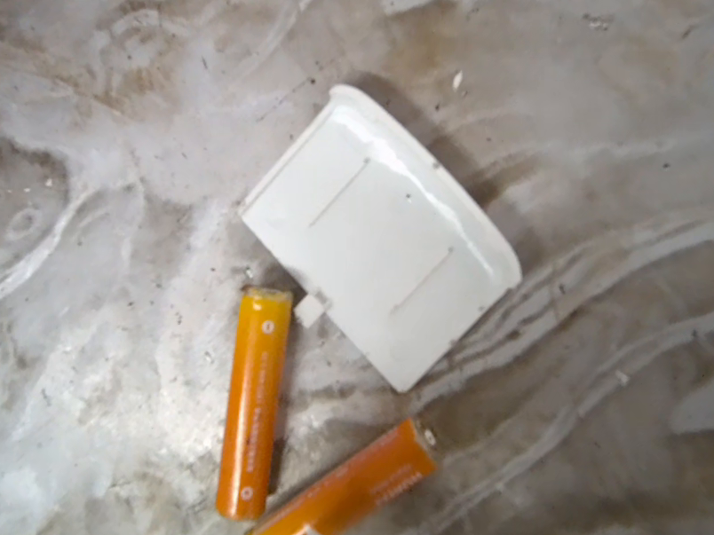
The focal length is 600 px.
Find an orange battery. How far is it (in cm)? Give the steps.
Position in the image: (264, 315)
Opposite edges: (239, 519), (268, 289)
Size in pixels = sqrt((268 - 239)^2 + (519 - 289)^2) = 232 px
Real size ≈ 4.3 cm
Depth = focal length * real size / size in pixels = 600 * 4.3 / 232 = 11.1 cm
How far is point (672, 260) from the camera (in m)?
0.11
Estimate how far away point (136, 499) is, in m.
0.13
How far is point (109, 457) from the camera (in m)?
0.13
